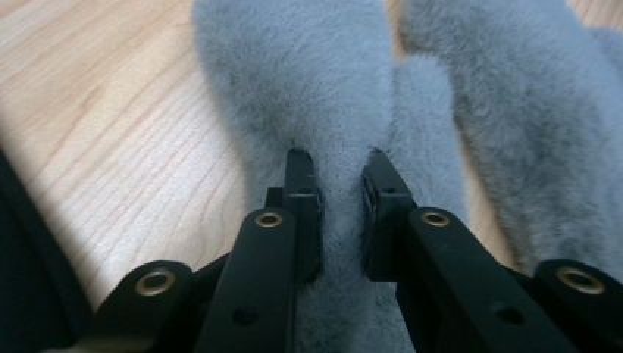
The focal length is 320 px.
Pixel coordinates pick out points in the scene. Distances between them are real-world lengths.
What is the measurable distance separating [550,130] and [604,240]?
1.57 inches

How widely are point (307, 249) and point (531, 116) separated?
97mm

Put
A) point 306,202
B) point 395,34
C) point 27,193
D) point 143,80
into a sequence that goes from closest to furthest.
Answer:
1. point 306,202
2. point 27,193
3. point 143,80
4. point 395,34

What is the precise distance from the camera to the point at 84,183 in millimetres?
122

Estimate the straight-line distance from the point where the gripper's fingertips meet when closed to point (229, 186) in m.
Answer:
0.045

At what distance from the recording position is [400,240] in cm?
7.9

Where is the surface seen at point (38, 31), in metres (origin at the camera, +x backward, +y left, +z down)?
(-0.138, 0.119, -0.063)

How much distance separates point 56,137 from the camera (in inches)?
4.94

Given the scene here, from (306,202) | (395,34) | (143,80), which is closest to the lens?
(306,202)

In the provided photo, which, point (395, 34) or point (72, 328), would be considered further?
point (395, 34)

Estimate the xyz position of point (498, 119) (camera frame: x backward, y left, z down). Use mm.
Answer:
(-124, -73, -22)

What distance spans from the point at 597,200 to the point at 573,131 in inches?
0.95

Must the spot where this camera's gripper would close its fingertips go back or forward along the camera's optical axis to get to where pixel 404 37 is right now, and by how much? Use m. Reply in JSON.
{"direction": "forward", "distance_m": 0.043}

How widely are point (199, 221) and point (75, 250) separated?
0.044 metres

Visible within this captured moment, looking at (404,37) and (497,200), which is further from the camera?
(404,37)

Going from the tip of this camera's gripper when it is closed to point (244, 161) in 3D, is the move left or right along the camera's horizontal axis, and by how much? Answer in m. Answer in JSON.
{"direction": "left", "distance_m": 0.036}

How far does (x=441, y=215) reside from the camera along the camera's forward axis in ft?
0.249

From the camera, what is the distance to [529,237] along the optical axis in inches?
4.72

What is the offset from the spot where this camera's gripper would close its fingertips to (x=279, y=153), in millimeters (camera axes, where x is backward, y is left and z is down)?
(-4, 21, -10)

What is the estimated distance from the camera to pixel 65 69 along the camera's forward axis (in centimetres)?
13.4

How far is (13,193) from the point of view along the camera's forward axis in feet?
0.360

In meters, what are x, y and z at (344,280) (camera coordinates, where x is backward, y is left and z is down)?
(-0.091, -0.009, 0.030)

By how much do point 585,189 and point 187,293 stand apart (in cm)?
12.6

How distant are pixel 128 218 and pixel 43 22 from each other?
0.324ft

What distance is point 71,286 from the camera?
105 millimetres

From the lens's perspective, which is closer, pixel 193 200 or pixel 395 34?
pixel 193 200

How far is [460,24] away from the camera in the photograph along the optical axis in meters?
0.131
